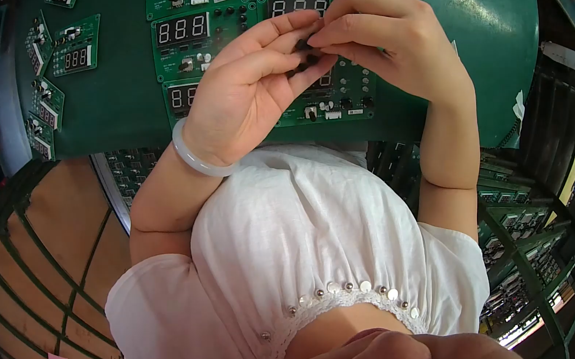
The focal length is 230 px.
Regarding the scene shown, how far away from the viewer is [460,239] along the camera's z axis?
7.87 inches

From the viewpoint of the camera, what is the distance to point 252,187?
211mm

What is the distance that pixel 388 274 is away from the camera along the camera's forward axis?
0.610ft

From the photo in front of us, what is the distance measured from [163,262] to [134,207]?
11.3 cm

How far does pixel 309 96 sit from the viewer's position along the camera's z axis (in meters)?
0.23

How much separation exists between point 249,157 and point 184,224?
0.13 metres

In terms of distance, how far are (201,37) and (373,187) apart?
0.783 ft

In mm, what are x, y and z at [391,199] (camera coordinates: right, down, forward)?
(112, 23, 225)

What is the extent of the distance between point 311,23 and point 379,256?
212 mm

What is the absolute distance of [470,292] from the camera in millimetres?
159

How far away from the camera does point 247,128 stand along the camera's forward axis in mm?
170

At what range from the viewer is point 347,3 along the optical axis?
11.1 cm

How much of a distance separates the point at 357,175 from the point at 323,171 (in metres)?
0.04

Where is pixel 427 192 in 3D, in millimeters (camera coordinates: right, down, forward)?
(214, 22, 298)

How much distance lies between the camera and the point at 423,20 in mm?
93

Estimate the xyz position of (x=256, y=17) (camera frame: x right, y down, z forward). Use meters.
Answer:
(-0.032, -0.160, 0.179)

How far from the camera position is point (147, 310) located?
4.93 inches
